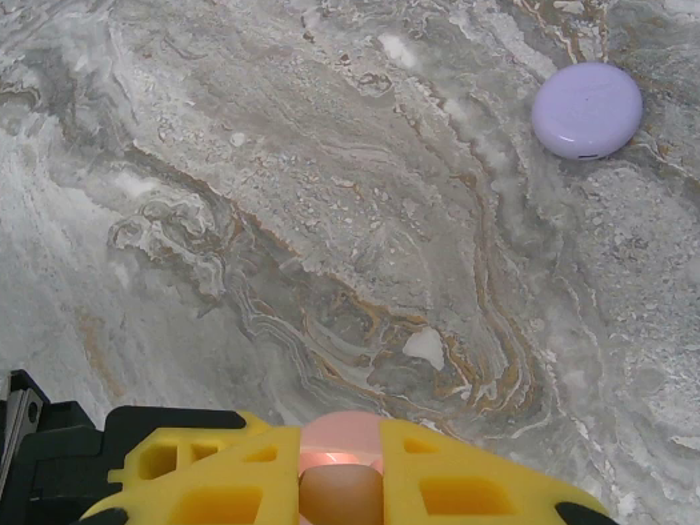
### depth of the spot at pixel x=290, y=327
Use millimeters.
Maybe 287mm.

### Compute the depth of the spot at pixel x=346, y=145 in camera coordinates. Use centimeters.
Estimated at 30.8cm.

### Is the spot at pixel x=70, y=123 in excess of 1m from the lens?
No

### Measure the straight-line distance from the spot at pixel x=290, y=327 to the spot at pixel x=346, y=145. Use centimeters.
11.1cm or so.

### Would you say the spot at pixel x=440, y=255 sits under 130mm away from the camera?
No

